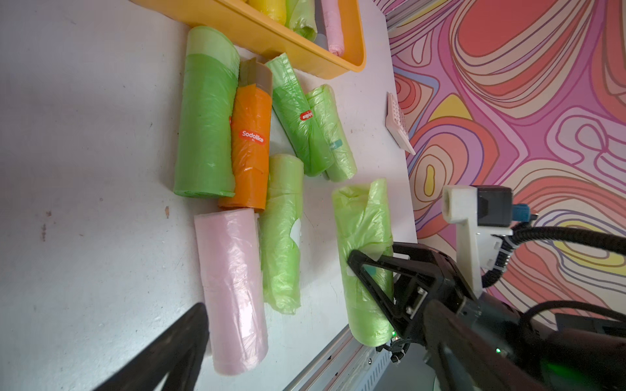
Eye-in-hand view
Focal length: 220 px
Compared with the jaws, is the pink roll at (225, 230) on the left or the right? left
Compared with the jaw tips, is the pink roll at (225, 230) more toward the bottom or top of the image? top
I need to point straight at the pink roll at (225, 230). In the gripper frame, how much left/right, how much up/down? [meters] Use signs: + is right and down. (-0.075, 0.022)
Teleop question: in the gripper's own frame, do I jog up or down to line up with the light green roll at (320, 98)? up
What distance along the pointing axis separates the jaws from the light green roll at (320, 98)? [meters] 0.266
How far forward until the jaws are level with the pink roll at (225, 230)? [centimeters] 8.9
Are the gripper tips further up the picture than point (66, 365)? yes
